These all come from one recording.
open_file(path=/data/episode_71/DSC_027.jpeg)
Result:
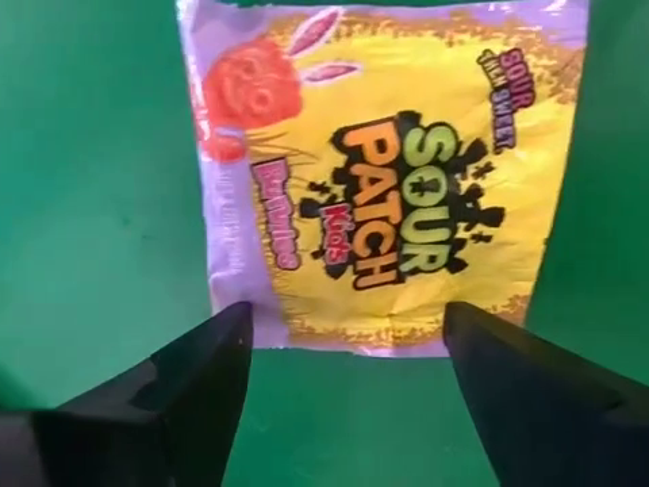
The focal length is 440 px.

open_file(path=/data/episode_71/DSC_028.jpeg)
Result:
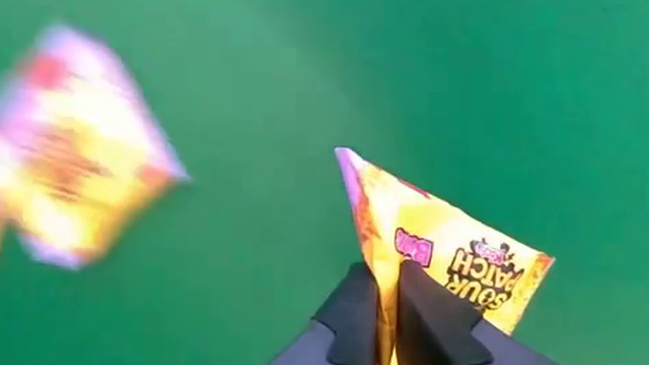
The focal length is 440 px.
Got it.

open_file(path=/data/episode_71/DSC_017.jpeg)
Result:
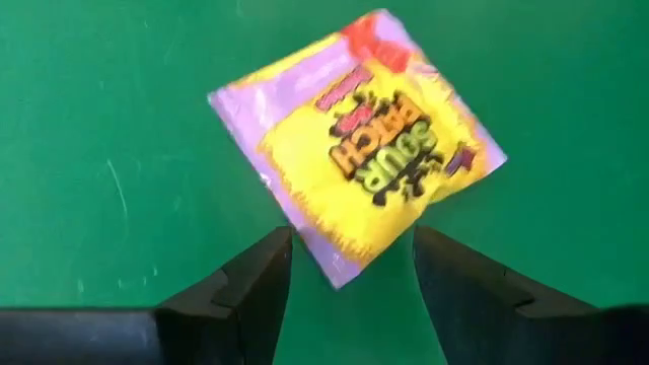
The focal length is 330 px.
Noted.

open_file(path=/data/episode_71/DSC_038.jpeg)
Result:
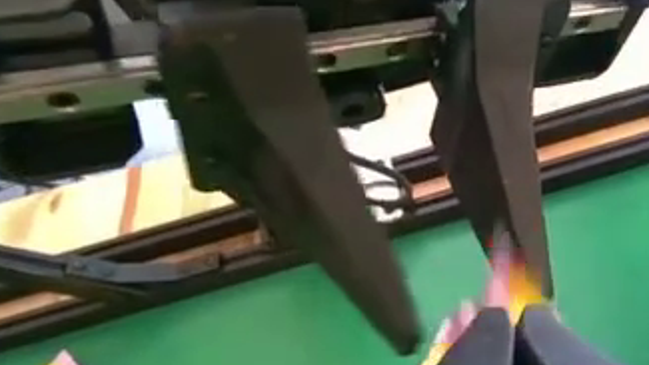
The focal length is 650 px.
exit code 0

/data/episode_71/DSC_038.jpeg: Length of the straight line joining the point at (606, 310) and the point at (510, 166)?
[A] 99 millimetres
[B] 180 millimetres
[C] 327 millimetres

C

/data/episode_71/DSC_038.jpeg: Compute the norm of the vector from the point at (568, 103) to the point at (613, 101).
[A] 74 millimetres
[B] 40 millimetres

B

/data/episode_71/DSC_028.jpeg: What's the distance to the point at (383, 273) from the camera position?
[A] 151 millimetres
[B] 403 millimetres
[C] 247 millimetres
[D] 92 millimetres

D

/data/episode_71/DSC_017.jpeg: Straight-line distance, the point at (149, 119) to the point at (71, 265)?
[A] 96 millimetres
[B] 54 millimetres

B

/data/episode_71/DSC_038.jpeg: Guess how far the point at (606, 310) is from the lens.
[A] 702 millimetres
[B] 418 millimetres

B

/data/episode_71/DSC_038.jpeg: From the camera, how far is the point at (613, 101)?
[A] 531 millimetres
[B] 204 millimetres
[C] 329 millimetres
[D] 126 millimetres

A

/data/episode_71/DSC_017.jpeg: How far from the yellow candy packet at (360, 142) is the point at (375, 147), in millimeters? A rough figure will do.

5 millimetres

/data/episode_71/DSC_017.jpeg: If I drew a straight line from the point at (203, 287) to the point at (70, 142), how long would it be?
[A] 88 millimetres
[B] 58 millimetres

A

